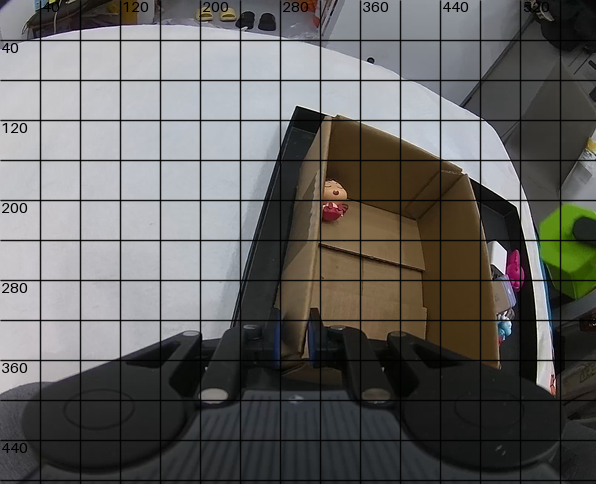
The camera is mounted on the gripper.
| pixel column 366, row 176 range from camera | 0.272 m |
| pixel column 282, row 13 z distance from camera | 1.540 m |
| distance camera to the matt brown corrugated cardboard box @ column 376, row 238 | 0.285 m |
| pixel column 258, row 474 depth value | 0.034 m |
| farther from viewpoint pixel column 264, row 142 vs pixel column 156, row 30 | pixel column 156, row 30 |
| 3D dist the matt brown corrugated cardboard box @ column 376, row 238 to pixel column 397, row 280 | 0.049 m |
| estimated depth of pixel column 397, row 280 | 0.272 m |
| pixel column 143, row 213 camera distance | 0.244 m |
